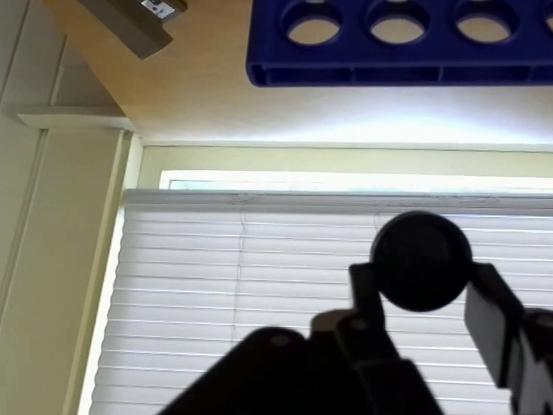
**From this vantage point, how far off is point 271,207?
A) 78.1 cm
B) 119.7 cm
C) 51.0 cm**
A) 78.1 cm

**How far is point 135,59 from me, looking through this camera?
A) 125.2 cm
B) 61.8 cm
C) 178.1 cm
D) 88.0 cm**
B) 61.8 cm

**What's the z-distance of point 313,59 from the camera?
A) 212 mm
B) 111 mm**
A) 212 mm

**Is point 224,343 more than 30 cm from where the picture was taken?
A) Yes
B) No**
A) Yes

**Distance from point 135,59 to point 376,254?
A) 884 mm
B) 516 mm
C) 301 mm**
B) 516 mm

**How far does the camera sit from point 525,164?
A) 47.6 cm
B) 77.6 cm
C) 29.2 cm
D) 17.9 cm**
B) 77.6 cm

